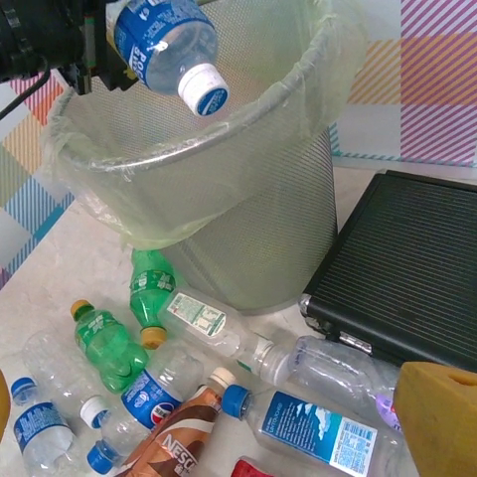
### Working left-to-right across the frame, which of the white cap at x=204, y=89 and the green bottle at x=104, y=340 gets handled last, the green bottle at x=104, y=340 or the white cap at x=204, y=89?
the white cap

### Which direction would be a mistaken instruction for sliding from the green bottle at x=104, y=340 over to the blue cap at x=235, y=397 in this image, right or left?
left

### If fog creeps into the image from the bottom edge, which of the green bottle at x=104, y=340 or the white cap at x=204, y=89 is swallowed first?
the green bottle

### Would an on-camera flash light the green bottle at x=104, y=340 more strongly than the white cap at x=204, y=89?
no

